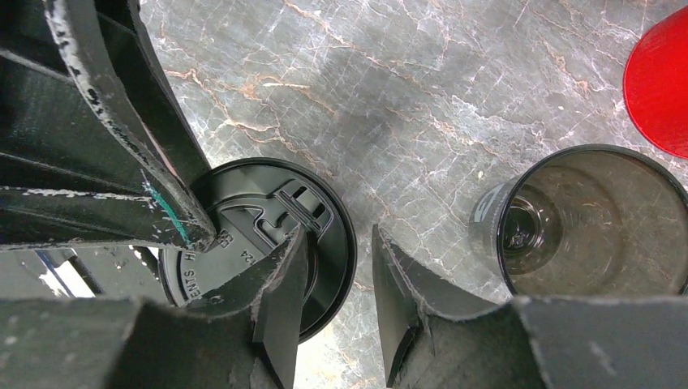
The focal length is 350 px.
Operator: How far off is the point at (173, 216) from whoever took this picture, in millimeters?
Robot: About 132mm
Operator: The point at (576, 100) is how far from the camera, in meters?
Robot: About 0.249m
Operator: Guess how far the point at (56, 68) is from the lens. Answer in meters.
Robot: About 0.084m
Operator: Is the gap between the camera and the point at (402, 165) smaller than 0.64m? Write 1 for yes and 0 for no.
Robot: 1
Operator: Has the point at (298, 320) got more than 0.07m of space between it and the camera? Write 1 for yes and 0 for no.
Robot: 1
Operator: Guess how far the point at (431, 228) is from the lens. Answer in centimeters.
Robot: About 25.3cm
